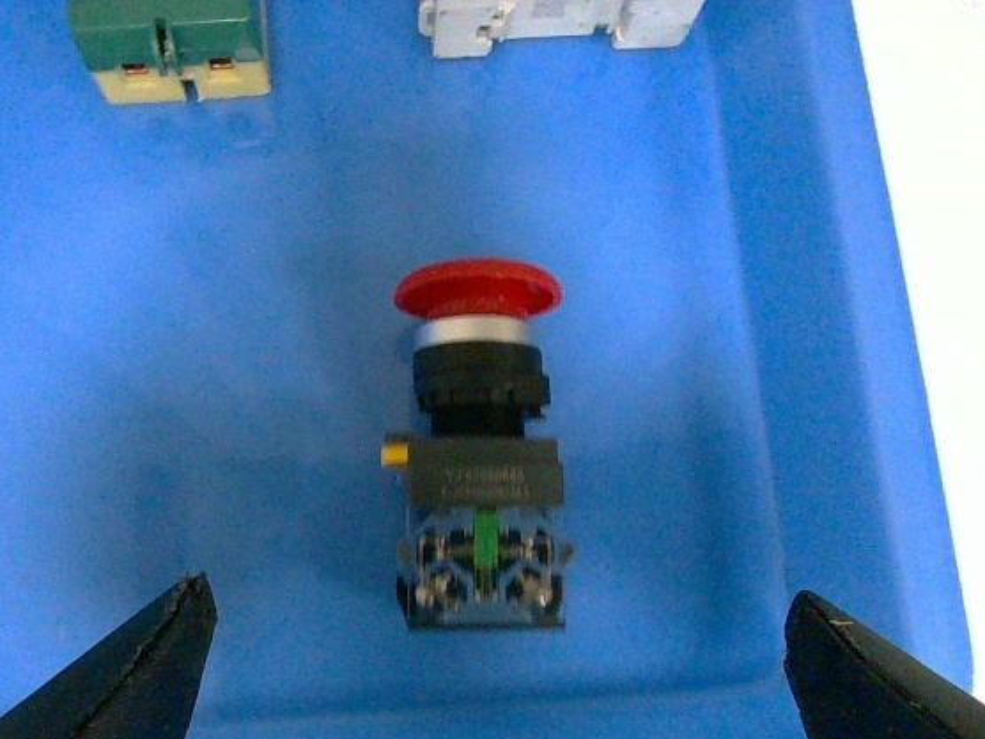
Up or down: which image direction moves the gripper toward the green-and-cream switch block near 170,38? up
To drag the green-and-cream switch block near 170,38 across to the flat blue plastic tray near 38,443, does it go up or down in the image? down
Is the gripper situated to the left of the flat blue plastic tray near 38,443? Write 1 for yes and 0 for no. 0
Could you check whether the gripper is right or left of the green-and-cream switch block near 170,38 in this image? right
